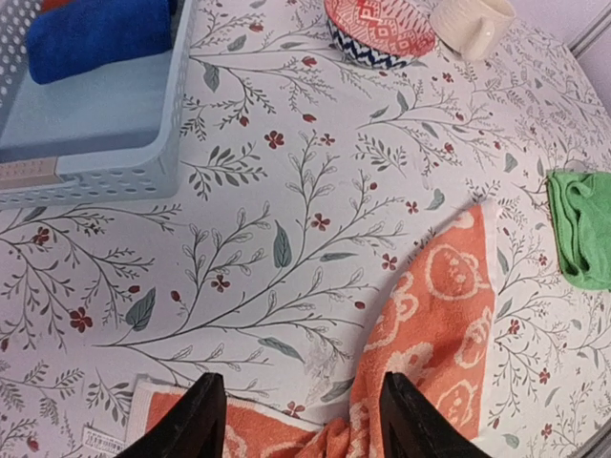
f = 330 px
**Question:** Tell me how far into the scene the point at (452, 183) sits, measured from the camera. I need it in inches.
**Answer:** Approx. 11.2 inches.

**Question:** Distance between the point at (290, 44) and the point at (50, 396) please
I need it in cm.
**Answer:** Approx. 38.4 centimetres.

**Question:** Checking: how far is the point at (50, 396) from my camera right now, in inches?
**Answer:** Approx. 6.5 inches.

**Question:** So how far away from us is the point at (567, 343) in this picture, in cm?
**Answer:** Approx. 25.6 centimetres.

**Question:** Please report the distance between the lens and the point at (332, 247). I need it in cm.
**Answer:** Approx. 24.2 centimetres.

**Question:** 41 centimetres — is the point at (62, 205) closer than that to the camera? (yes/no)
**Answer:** Yes.

